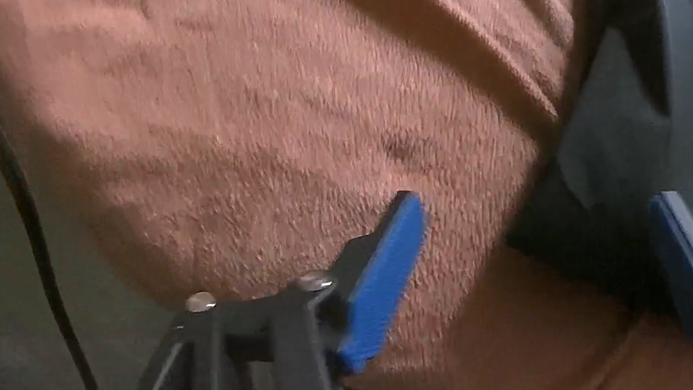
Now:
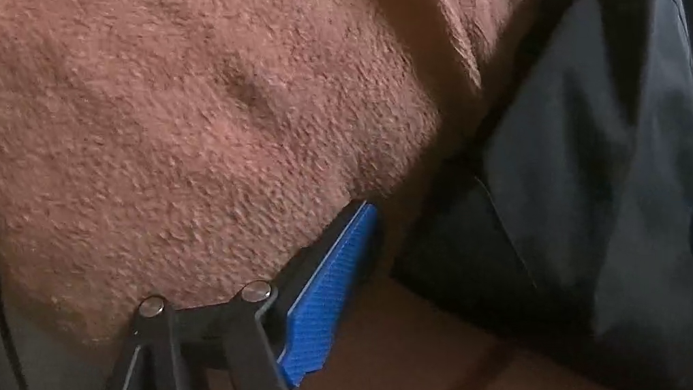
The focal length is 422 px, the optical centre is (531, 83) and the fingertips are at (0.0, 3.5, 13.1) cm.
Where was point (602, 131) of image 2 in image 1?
[643, 126]
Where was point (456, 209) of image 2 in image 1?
[538, 195]
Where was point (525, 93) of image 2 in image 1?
[577, 113]
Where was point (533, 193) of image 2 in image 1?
[594, 179]
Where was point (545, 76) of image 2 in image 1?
[590, 98]
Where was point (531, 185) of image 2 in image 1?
[593, 173]
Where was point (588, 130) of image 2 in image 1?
[631, 128]
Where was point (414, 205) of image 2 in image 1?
[523, 199]
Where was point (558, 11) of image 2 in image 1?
[594, 49]
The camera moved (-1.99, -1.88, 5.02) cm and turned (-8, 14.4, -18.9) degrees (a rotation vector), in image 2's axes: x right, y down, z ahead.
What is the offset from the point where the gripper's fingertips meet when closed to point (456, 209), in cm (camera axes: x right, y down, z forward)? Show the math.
Same point in image 1: (538, 195)
Lens distortion: small
Corrected for the turn = (538, 195) rotated by (8, -14.4, 18.9) degrees = (405, 116)
Disparity in y = 116 - 209 = -93 px
Pixels from centre = 116 - 83 = 33 px
Depth = (focal length * move down - pixels from centre * move ahead) / disparity = (422 * (-1.88) - 33 * 5.02) / (-93) = (-793.36 - 165.66) / (-93) = -959.02 / (-93) = 10.3 cm
Right of the camera = (x - centre x) * depth / focal length = (456 - 531) * 10.3 / 422 = -1.8 cm
Down from the camera = (y - centre y) * depth / focal length = (209 - 83) * 10.3 / 422 = 3.1 cm
From the fingertips = (right, down, depth) - fingertips = (-1.8, 3.1, 10.3) - (0.0, 3.5, 13.1) = (-1.8, -0.4, -2.8) cm
Would the fingertips close on that exact spot? maybe
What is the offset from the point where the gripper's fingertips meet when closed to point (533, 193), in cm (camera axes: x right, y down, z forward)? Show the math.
Same point in image 1: (594, 179)
Lens distortion: small
Corrected for the turn = (594, 179) rotated by (8, -14.4, 18.9) degrees = (465, 117)
Disparity in y = 117 - 193 = -76 px
Pixels from centre = 117 - 83 = 34 px
Depth = (focal length * move down - pixels from centre * move ahead) / disparity = (422 * (-1.88) - 34 * 5.02) / (-76) = (-793.36 - 170.68) / (-76) = -964.04 / (-76) = 12.7 cm
Right of the camera = (x - centre x) * depth / focal length = (533 - 531) * 12.7 / 422 = 0.1 cm
Down from the camera = (y - centre y) * depth / focal length = (193 - 83) * 12.7 / 422 = 3.3 cm
From the fingertips = (right, down, depth) - fingertips = (0.1, 3.3, 12.7) - (0.0, 3.5, 13.1) = (0.1, -0.2, -0.4) cm
Would the fingertips close on that exact spot? yes
